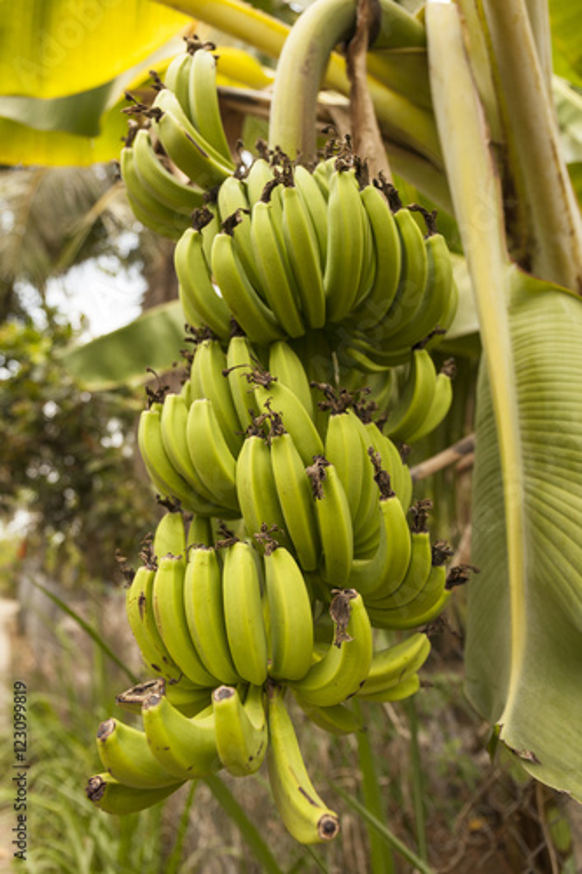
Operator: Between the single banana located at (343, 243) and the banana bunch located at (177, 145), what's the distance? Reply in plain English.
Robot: From the single banana located at (343, 243) to the banana bunch located at (177, 145) it is 8.6 inches.
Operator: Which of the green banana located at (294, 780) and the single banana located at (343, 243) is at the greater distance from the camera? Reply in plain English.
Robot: Between the green banana located at (294, 780) and the single banana located at (343, 243), the greater distance from the camera belongs to the single banana.
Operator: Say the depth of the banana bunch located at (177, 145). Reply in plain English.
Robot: The distance from the camera to the banana bunch located at (177, 145) is 39.4 inches.
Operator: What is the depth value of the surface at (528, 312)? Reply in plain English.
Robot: In this image, the depth of the surface at (528, 312) is roughly 44.7 inches.
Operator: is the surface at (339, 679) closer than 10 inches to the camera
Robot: No.
